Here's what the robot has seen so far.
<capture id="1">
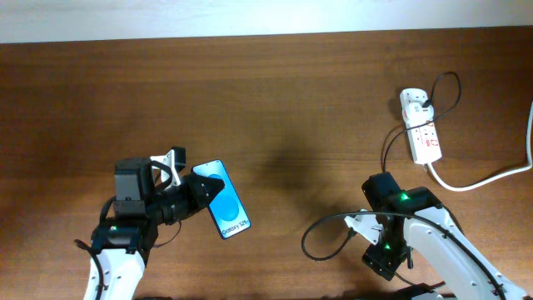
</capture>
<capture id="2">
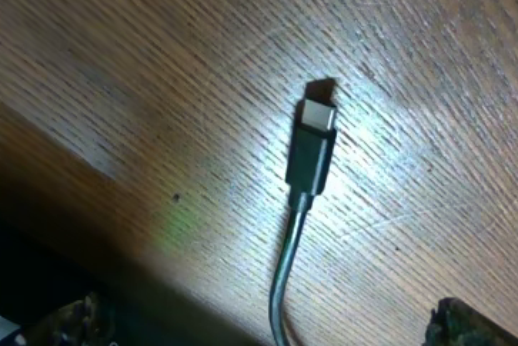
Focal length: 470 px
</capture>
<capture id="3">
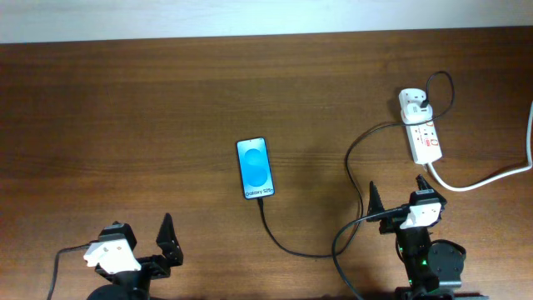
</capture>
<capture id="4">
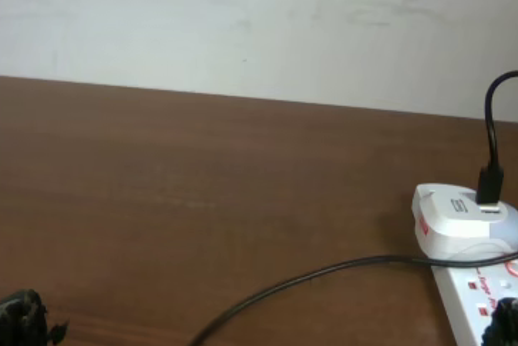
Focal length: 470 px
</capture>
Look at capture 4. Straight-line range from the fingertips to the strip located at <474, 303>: 251mm.
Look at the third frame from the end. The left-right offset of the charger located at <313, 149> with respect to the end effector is 10mm right.
